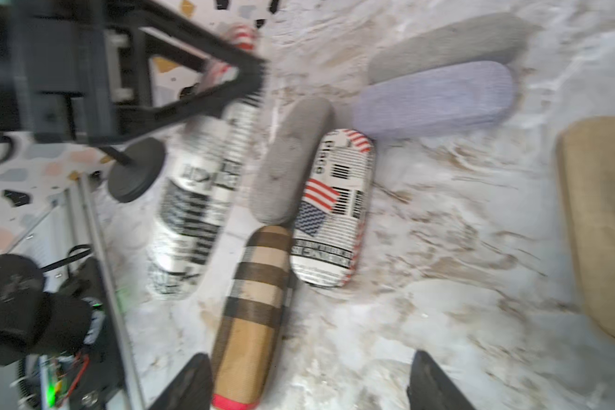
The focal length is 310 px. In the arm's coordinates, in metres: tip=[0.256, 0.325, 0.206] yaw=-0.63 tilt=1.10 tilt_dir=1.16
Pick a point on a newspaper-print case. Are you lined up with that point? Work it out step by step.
Newspaper-print case: pixel (331, 220)
Where the gripper would land if lowered vertically: (405, 399)
Offset right in the picture ≈ -0.044 m
Offset up in the picture ≈ 0.137 m
Picture right, in the arm's axes = (cos(yaw), sin(yaw)) = (cos(-0.63), sin(-0.63)) = (0.808, -0.589)
Picture up, in the arm's axes = (-sin(yaw), cos(yaw)) = (0.589, 0.808)
Move = offset right × picture right + offset up × picture up = -0.044 × (0.808, -0.589) + 0.137 × (0.589, 0.808) = (0.045, 0.137) m
New position = tip + move = (0.256, 0.325) + (0.045, 0.137) = (0.301, 0.462) m
Length of the move = √(0.045² + 0.137²) = 0.144 m
Lined up (within 0.02 m)? 0.144 ≥ 0.02, so no
